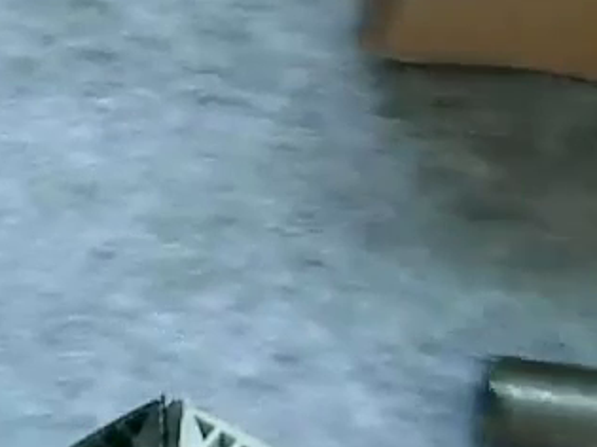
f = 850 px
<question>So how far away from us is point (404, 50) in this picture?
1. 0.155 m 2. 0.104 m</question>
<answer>1</answer>
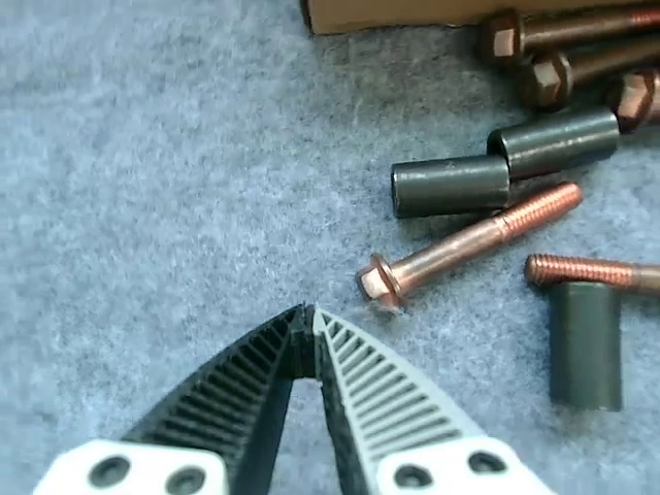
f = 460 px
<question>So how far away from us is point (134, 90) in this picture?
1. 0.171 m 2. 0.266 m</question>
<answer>1</answer>
